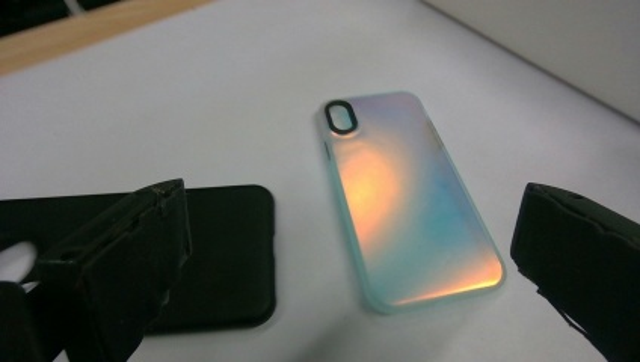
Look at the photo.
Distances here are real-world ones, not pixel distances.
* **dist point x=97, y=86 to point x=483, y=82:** 302 millimetres
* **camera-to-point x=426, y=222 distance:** 190 millimetres
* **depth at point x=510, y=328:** 159 millimetres
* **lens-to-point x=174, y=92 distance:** 246 millimetres
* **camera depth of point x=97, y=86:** 248 millimetres
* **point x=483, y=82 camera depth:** 262 millimetres
